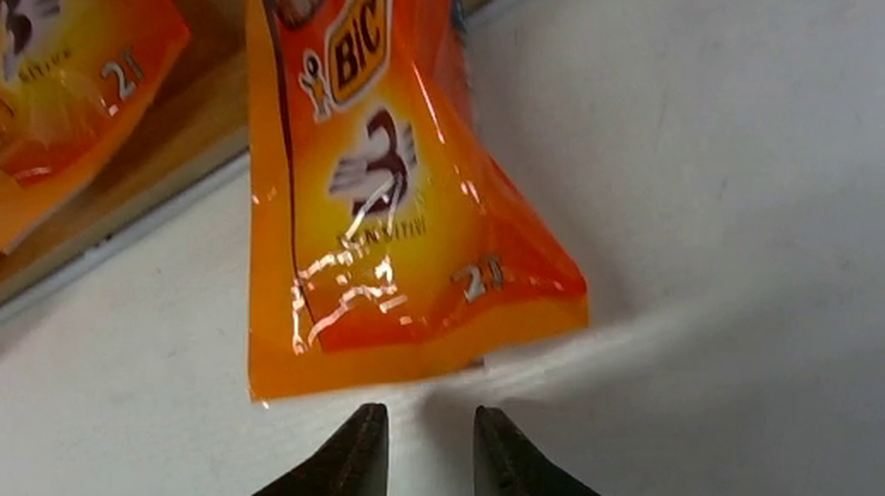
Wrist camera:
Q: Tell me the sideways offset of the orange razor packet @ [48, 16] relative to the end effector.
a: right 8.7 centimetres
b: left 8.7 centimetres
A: b
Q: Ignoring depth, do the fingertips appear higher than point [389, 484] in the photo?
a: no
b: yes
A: b
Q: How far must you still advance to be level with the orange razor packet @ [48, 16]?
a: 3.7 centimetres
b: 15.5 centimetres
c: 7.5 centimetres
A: c
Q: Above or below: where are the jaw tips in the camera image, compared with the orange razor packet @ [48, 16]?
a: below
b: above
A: a
